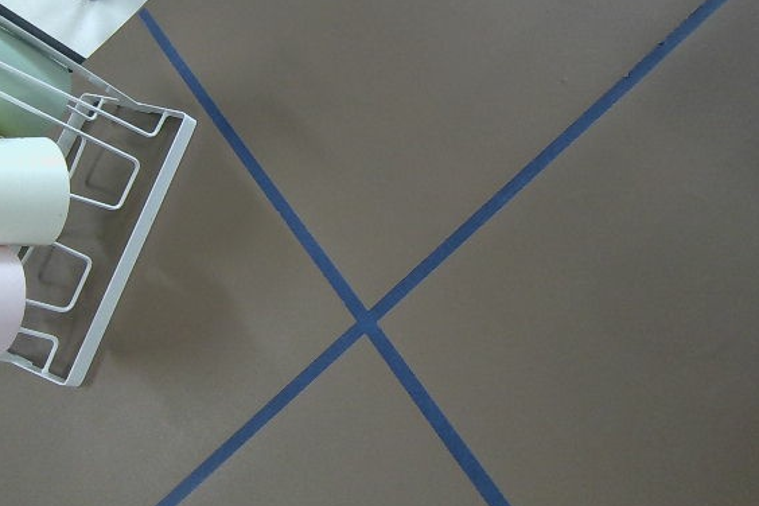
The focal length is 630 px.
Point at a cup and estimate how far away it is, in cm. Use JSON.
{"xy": [31, 163], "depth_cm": 40.8}
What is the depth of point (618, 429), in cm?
33.9
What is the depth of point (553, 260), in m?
0.38
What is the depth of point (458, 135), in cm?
43.4
